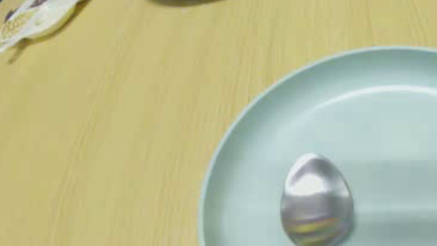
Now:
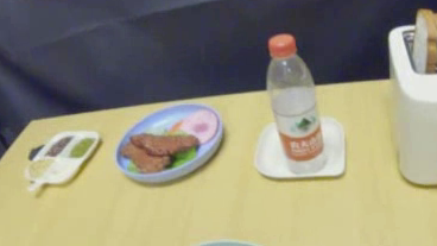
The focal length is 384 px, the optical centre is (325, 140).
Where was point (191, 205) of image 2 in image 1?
[272, 16]
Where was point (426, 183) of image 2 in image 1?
out of view
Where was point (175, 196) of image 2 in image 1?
[239, 10]
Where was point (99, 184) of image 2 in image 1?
[106, 19]
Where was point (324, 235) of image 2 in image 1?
out of view
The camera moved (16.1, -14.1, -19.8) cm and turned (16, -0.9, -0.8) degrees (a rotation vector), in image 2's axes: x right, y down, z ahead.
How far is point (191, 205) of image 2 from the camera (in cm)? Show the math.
Match in image 1: (272, 16)
Lens distortion: too large to triangulate
Depth by eye ≈ 53.9 cm
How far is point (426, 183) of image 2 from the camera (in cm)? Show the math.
Match in image 1: out of view, so can't triangulate
Depth by eye ≈ 50.5 cm
